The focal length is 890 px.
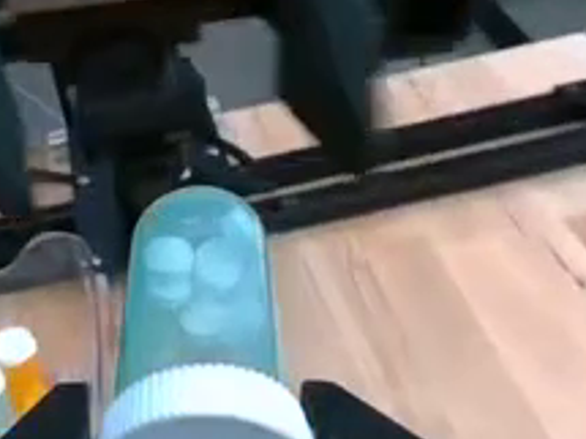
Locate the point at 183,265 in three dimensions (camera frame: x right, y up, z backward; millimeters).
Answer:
(-15, -6, -116)

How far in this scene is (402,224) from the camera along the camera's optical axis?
2.181ft

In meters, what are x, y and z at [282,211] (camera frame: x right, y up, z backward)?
(-0.011, 0.006, -0.669)

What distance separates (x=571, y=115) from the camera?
28.81 inches

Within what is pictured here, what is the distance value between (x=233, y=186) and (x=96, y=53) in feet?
1.57

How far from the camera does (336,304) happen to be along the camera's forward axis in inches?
23.77

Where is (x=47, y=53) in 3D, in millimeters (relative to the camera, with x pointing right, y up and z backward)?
(-57, 39, -200)

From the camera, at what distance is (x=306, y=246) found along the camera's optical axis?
0.65m

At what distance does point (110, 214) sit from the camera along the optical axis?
2.132ft

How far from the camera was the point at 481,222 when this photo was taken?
661mm

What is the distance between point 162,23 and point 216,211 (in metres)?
0.09

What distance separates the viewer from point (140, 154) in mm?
629

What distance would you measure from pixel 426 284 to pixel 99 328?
22.2 cm

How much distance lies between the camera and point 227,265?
4.60 inches

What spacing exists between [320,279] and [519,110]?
0.23 meters

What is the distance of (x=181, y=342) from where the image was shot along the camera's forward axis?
0.10 m
